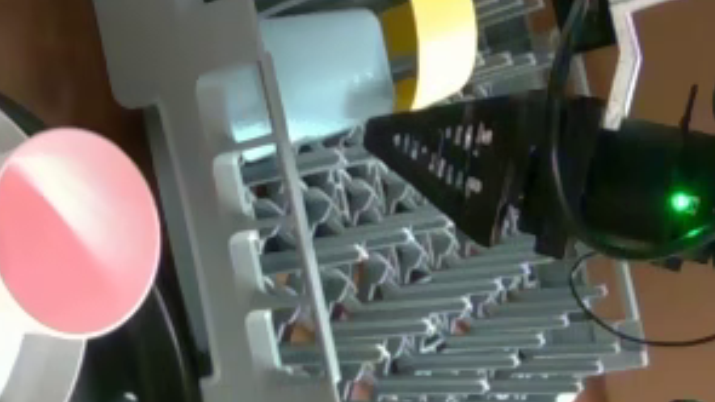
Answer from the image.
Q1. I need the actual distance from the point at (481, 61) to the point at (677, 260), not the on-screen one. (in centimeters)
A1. 36.8

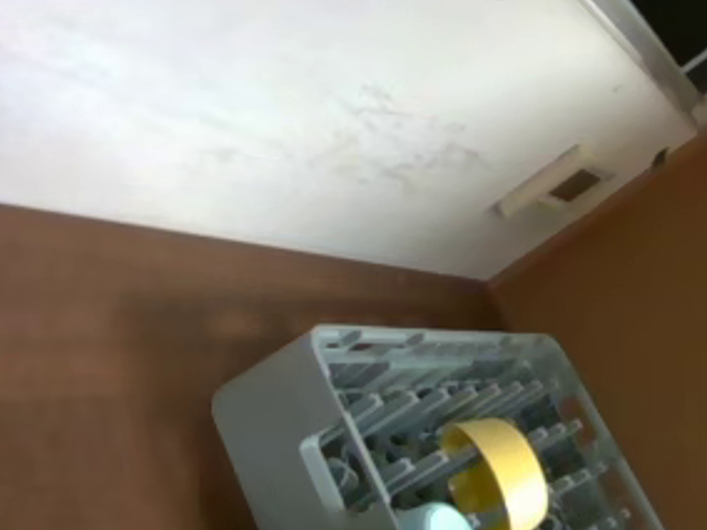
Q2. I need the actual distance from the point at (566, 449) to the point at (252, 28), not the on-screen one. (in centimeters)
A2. 57.8

